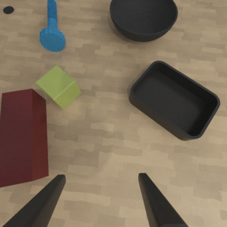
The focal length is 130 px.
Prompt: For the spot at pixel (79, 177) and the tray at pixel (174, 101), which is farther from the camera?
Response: The tray at pixel (174, 101)

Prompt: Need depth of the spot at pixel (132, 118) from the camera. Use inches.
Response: 9.8 inches

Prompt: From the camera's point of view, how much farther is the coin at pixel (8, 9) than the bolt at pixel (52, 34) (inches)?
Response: 2.9 inches

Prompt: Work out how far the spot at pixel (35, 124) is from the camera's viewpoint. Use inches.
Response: 8.0 inches

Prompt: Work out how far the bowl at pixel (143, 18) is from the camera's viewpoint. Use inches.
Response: 12.6 inches

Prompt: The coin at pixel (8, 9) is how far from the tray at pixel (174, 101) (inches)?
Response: 17.6 inches

